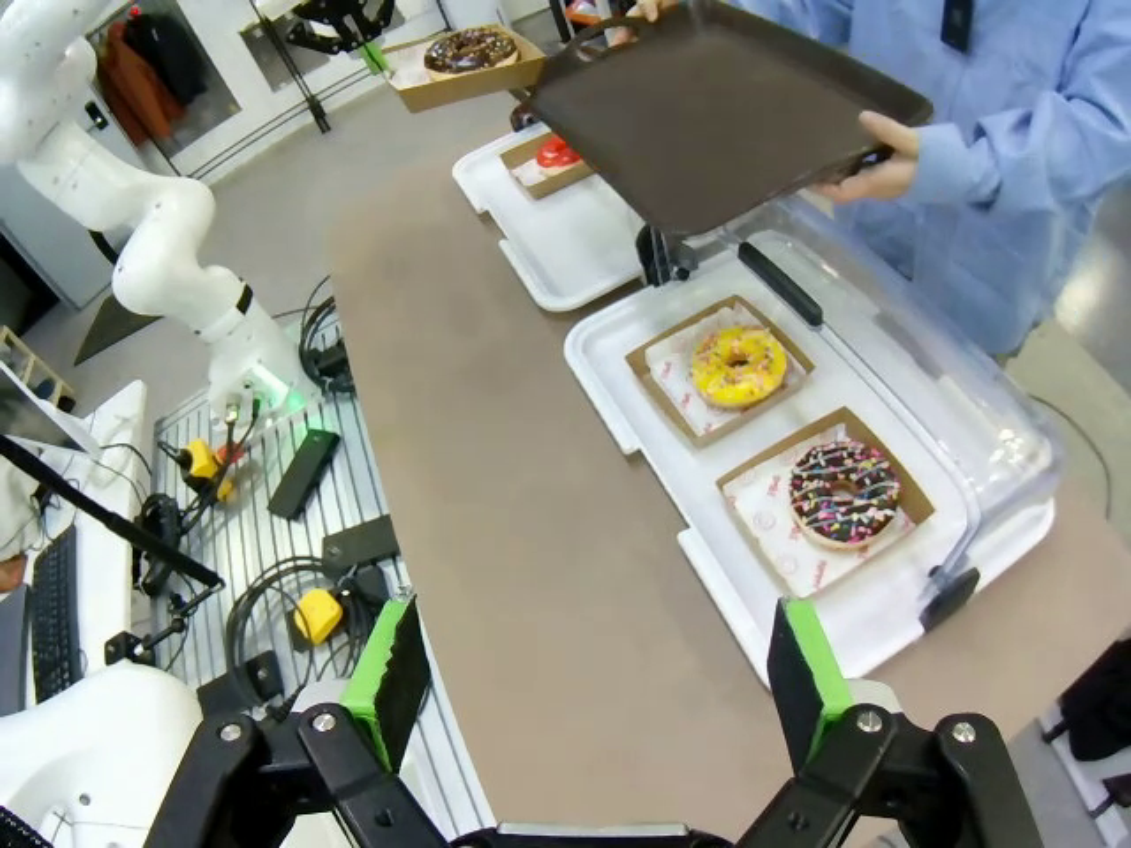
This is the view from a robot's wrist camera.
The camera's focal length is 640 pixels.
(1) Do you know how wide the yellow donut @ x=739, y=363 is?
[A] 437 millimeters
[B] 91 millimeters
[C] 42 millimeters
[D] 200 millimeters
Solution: [B] 91 millimeters
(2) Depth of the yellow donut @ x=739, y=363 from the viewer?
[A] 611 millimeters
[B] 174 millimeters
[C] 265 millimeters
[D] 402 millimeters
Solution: [A] 611 millimeters
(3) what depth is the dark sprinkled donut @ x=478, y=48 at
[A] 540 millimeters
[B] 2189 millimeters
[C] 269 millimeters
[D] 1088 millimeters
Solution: [A] 540 millimeters
